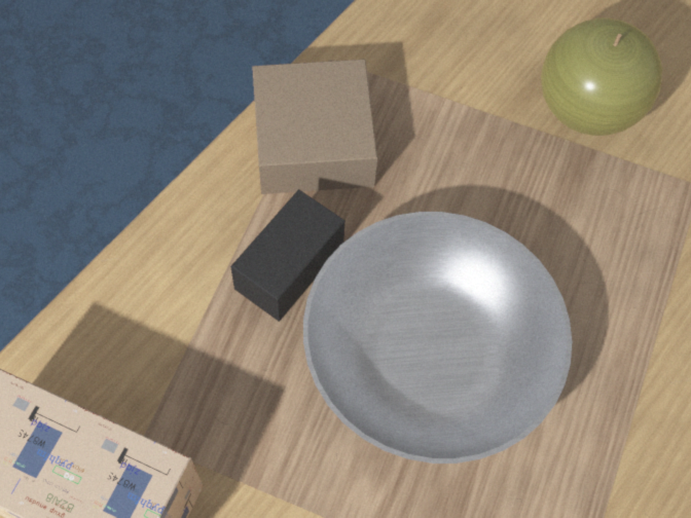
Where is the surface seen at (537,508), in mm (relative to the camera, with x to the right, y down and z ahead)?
(117, 152, 631)

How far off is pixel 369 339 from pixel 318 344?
0.04 m

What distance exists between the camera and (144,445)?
1.849ft

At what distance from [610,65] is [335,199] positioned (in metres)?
0.20

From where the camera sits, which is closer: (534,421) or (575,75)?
(534,421)

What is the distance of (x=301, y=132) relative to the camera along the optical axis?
691mm

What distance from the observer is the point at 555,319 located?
64.4cm

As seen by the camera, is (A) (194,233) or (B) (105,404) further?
(A) (194,233)

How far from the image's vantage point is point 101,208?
1624 millimetres

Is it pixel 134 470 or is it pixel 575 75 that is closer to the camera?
pixel 134 470

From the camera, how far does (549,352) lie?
64.2 centimetres

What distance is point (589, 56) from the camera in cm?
68.7

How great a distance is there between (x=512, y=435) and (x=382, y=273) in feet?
0.45

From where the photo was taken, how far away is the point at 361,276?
0.67 m

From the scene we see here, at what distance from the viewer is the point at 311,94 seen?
704 millimetres

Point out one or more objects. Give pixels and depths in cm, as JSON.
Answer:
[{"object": "bowl", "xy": [437, 337], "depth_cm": 67.1}, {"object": "box", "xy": [314, 126], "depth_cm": 69.3}]

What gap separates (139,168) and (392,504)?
113.1cm

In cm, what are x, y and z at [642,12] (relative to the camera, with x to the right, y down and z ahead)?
(22.7, -18.8, 79.3)
